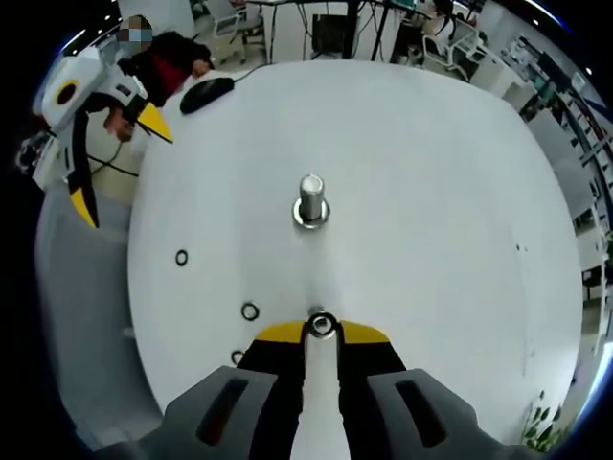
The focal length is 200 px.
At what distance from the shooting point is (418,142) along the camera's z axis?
253 millimetres

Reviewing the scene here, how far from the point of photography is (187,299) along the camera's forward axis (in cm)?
18.4

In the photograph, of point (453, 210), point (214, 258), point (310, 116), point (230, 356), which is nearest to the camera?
point (230, 356)

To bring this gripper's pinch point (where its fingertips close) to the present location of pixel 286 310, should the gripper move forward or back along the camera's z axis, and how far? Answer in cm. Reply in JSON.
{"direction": "forward", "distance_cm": 5.9}

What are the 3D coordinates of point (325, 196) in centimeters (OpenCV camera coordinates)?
(1.3, -4.1, 22.1)

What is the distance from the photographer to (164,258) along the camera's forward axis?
19.6 cm

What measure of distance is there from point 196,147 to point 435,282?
1.188ft

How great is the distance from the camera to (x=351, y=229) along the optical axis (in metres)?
0.210

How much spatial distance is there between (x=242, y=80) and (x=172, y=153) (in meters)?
0.204

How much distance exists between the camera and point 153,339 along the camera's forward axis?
16.6 cm

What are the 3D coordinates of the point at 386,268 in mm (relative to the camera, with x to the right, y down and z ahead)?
(75, 35, 199)

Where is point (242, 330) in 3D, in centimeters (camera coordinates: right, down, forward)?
(-7.0, 9.5, 17.8)

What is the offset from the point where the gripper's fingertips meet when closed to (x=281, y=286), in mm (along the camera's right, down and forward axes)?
(-36, -11, 67)

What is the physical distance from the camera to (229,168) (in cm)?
23.2

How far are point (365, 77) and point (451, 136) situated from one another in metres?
0.201

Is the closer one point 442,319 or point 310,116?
point 442,319

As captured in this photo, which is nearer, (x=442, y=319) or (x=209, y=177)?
(x=442, y=319)

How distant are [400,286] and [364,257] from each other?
0.164ft

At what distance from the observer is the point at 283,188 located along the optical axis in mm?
224

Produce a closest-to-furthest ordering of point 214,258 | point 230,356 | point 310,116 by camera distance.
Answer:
point 230,356 < point 214,258 < point 310,116

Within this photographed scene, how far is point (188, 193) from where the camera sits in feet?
0.728

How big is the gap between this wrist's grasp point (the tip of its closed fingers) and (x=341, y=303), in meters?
0.067

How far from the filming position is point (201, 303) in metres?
0.184

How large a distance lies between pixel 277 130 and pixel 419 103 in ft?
0.890

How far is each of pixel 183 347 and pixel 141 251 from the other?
13.7 centimetres

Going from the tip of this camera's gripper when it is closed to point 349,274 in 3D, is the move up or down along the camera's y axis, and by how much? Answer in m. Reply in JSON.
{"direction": "up", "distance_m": 0.022}
